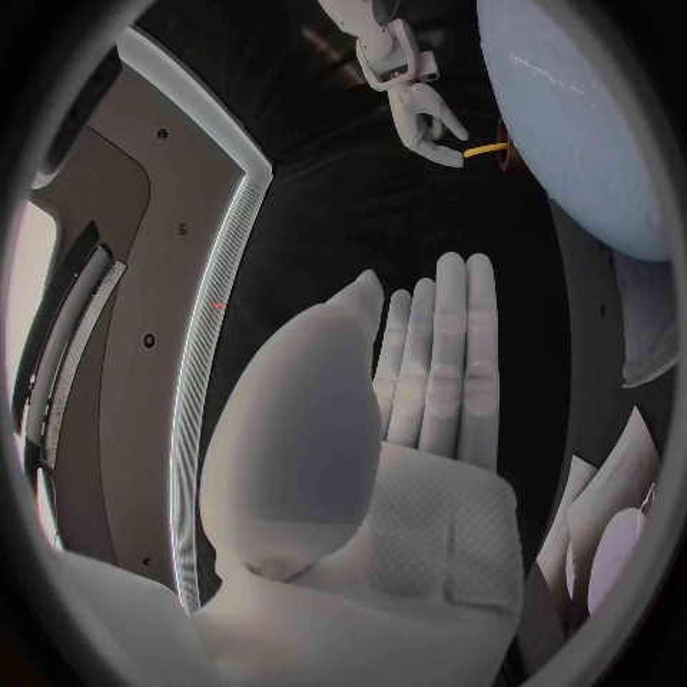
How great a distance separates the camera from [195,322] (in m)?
1.038

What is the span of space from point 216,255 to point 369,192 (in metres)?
1.030

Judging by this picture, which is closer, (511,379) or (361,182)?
(511,379)

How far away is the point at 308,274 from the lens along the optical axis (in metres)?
0.893

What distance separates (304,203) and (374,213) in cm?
49.5

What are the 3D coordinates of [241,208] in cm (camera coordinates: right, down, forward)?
(-76.4, -79.1, 116.7)

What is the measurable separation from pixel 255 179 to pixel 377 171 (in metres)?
0.975

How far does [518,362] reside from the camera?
42.7 centimetres

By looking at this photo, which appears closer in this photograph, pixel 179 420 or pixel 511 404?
pixel 511 404

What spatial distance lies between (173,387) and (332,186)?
138.0 centimetres

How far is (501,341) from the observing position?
46.3 cm

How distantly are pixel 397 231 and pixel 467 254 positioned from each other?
27.9 centimetres

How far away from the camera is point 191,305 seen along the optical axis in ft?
3.284

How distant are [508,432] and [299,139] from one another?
66.68 inches

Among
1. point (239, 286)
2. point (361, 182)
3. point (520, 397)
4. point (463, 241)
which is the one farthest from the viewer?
point (239, 286)

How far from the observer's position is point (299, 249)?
3.147 feet

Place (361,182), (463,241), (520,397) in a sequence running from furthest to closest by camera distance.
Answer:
(361,182), (463,241), (520,397)

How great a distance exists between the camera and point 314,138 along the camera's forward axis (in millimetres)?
1045

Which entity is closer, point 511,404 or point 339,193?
point 511,404

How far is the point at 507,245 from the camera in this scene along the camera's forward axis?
0.487m

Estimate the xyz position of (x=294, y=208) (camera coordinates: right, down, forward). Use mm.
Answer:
(-321, -670, 1065)

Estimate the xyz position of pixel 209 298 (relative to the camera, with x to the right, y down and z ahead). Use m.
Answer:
(-0.911, -0.244, 1.099)

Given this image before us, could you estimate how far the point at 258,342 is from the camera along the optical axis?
969 mm
